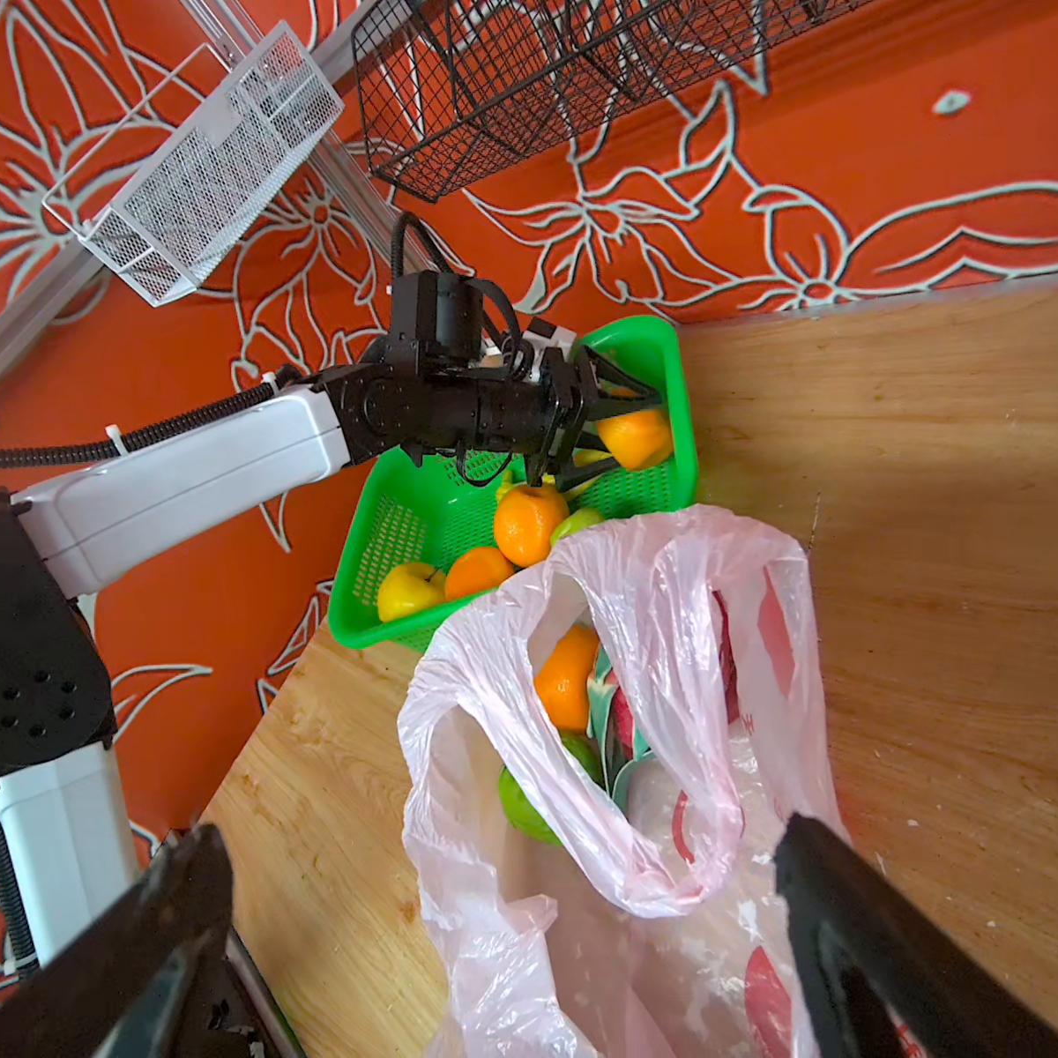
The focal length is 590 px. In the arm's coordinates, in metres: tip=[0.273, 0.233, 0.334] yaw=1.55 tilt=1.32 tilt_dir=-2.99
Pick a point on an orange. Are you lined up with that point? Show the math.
Orange: pixel (577, 655)
Where the gripper would land if lowered vertically: (890, 1052)
Gap right in the image ≈ -0.104 m
Gap up in the image ≈ 0.206 m
Image right, in the arm's axes = (cos(yaw), sin(yaw)) = (cos(1.55), sin(1.55)) = (0.021, 1.000)
Image up, in the arm's axes = (-sin(yaw), cos(yaw)) = (-1.000, 0.021)
Move = gap right × image right + gap up × image up = -0.104 × (0.021, 1.000) + 0.206 × (-1.000, 0.021) = (-0.208, -0.100) m
Target = tip + move = (0.273, 0.233) + (-0.208, -0.100) = (0.065, 0.133) m
Distance to move = √((-0.208)² + (-0.100)²) = 0.231 m
Lined up (within 0.02 m)? 0.231 ≥ 0.02, so no
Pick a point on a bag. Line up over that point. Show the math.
Bag: pixel (612, 945)
Where the gripper would land if lowered vertically: (890, 1052)
Gap right in the image ≈ -0.134 m
Gap up in the image ≈ 0.056 m
Image right, in the arm's axes = (cos(yaw), sin(yaw)) = (cos(1.55), sin(1.55)) = (0.021, 1.000)
Image up, in the arm's axes = (-sin(yaw), cos(yaw)) = (-1.000, 0.021)
Move = gap right × image right + gap up × image up = -0.134 × (0.021, 1.000) + 0.056 × (-1.000, 0.021) = (-0.059, -0.133) m
Target = tip + move = (0.273, 0.233) + (-0.059, -0.133) = (0.214, 0.100) m
Distance to move = √((-0.059)² + (-0.133)²) = 0.145 m
Lined up to begin with (within 0.02 m)? 0.145 ≥ 0.02, so no
